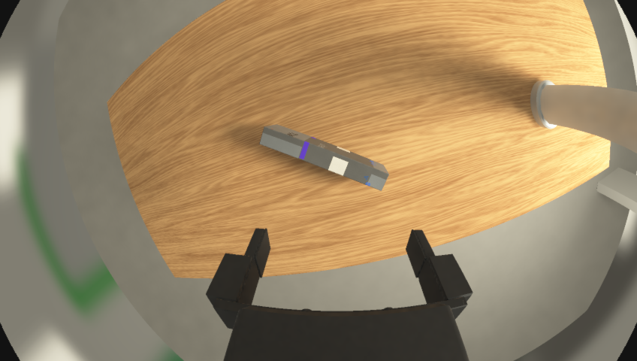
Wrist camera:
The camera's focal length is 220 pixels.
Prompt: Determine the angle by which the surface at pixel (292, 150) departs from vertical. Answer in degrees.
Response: 90°

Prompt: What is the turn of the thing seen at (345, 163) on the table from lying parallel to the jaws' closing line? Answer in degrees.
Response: 19°

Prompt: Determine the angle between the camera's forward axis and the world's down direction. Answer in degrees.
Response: 19°

